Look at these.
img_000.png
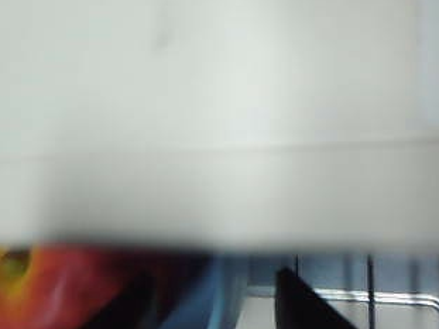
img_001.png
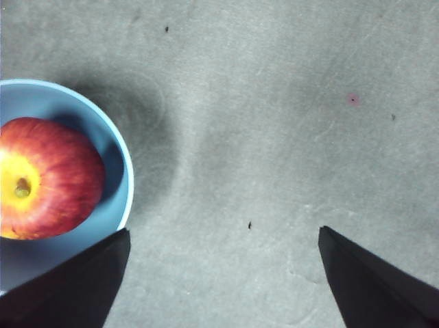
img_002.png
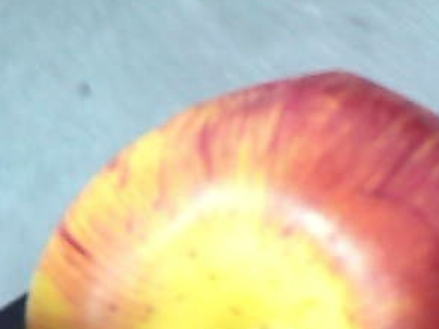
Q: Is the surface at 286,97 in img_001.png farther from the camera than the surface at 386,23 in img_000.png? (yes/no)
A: yes
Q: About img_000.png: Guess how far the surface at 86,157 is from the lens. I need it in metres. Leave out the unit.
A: 0.077
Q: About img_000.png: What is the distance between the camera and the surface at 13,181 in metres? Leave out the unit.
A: 0.082
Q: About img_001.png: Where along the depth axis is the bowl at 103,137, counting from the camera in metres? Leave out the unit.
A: 0.224
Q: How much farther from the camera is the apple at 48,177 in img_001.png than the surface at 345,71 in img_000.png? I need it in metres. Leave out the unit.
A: 0.102
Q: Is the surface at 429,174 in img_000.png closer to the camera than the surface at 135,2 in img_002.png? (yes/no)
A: yes
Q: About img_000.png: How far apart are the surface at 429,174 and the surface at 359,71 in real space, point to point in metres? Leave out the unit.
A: 0.012
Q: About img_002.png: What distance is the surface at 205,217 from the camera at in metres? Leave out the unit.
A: 0.079
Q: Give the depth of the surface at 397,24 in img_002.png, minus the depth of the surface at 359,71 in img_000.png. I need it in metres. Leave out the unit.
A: 0.200
